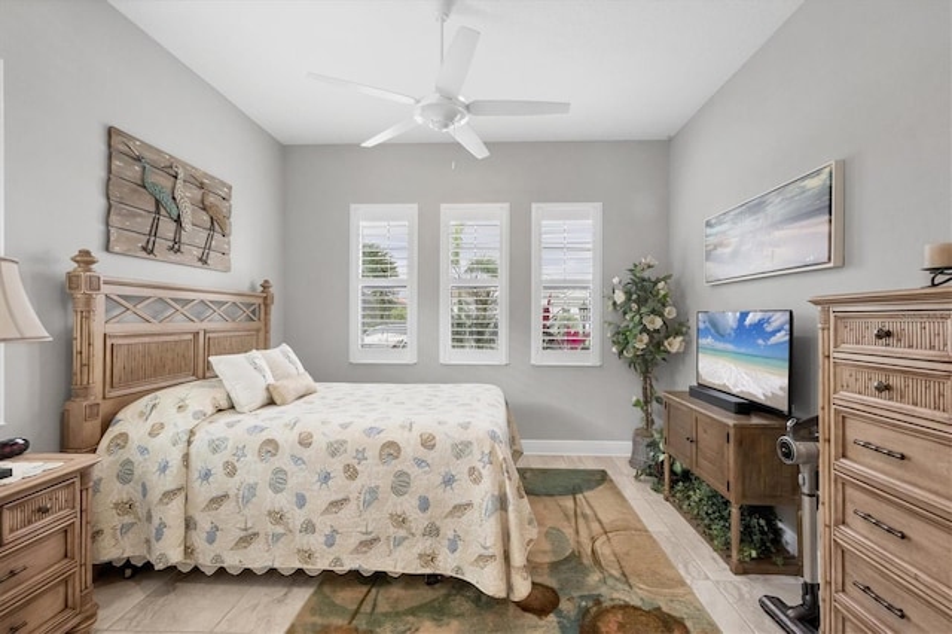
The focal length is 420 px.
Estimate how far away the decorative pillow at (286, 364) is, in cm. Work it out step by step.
Endpoints: (259, 350), (307, 375)
Physical size ≈ 37.5 cm
Apparent size = √((307 − 259)² + (375 − 350)²) = 54 px
Depth = focal length × physical size / apparent size = 420 × 37.5 / 54 = 291.7 cm
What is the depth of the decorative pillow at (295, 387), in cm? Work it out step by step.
Endpoints: (270, 396), (314, 381)
Physical size ≈ 30.0 cm
Apparent size = √((314 − 270)² + (396 − 381)²) = 46 px
Depth = focal length × physical size / apparent size = 420 × 30.0 / 46 = 273.9 cm
